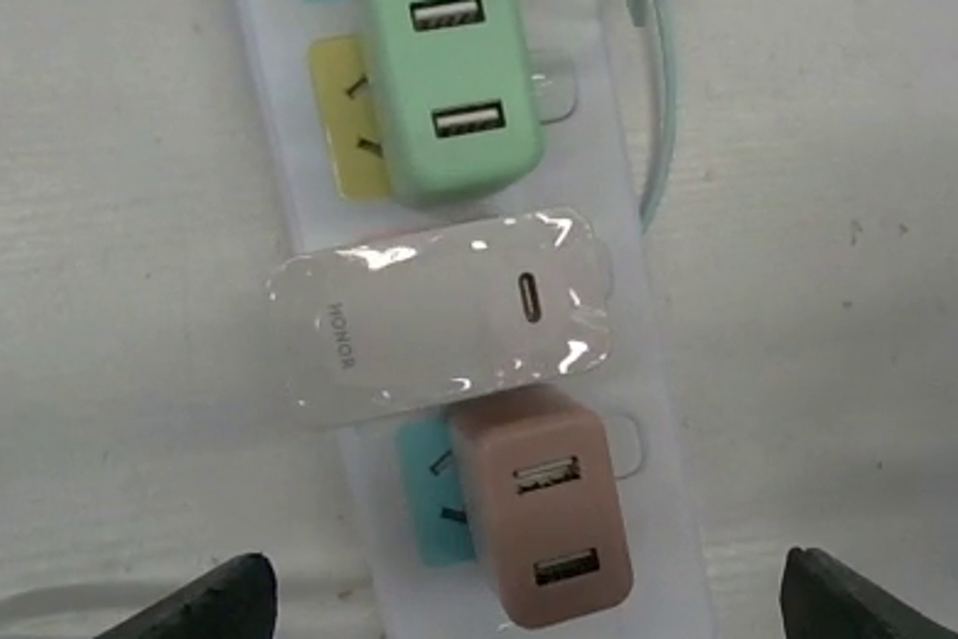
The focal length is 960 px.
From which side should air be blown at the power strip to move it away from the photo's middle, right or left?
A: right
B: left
B
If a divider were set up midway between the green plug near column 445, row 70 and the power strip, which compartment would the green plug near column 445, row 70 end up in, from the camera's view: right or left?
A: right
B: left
B
